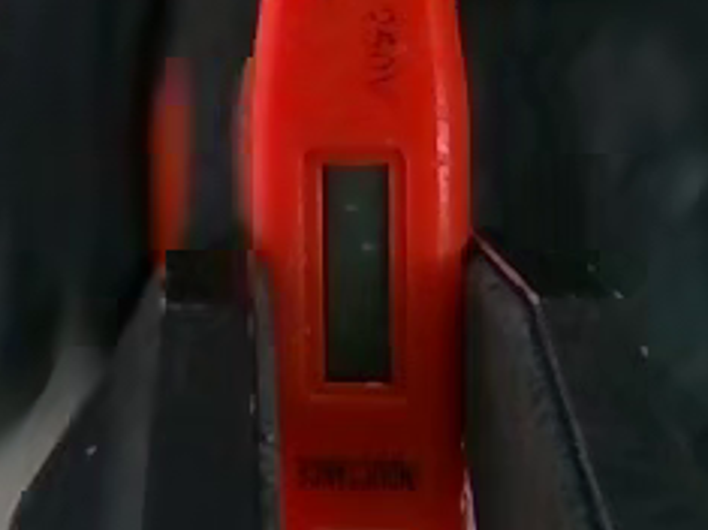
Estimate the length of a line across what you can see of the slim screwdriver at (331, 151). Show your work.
Real size ≈ 1.7 cm
Edge pixels: (248, 152), (465, 151)
Size in the image = sqrt((465 - 248)^2 + (152 - 151)^2) = 217 px
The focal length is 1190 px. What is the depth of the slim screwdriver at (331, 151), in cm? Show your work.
Distance from the camera = focal length * real size / size in the image = 1190 * 1.7 / 217 = 9.3 cm
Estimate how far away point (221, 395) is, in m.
0.07
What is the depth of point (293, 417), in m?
0.09
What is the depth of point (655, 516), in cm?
6.3
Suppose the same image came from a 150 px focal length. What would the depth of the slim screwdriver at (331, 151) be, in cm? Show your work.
Distance from the camera = focal length * real size / size in the image = 150 * 1.7 / 217 = 1.2 cm
